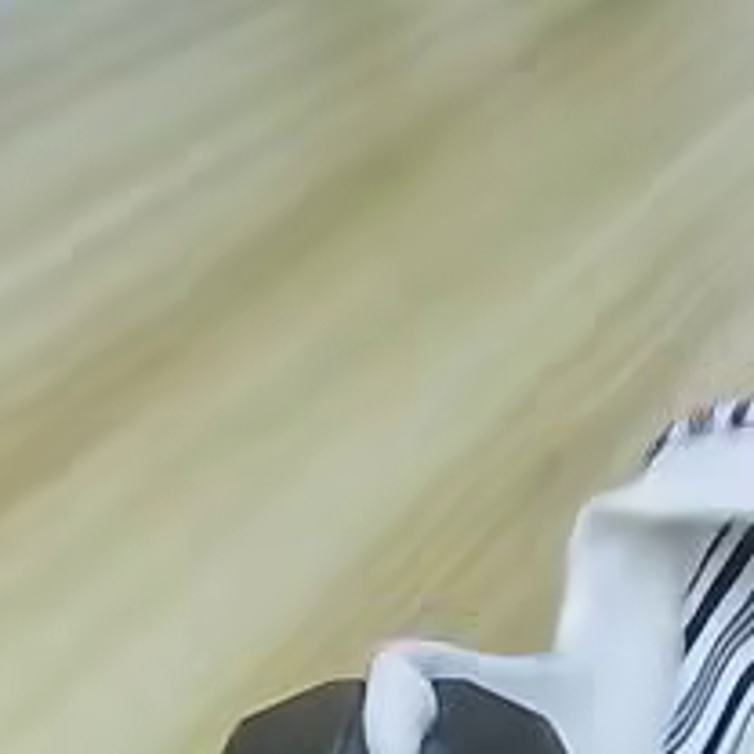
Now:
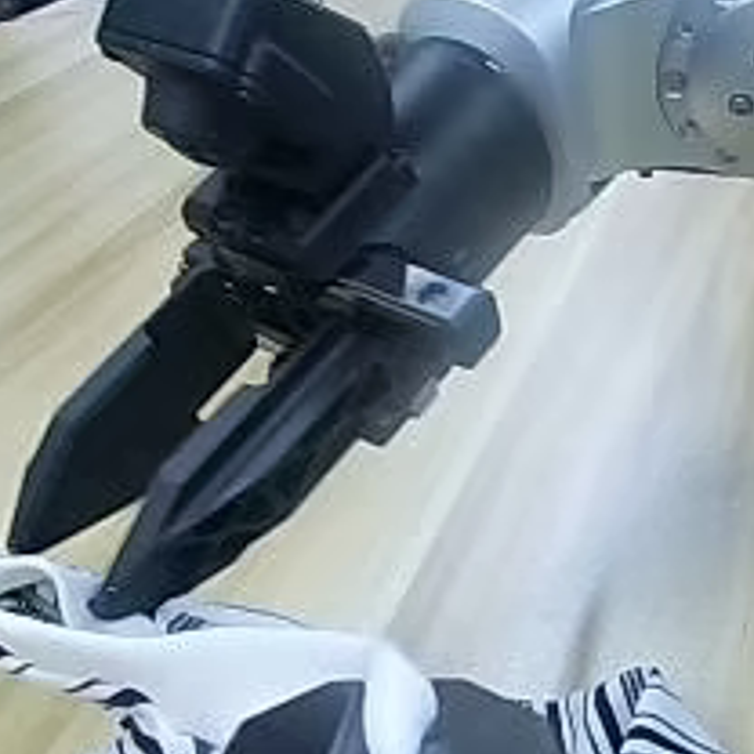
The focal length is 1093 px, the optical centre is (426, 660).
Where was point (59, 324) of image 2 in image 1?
[589, 55]
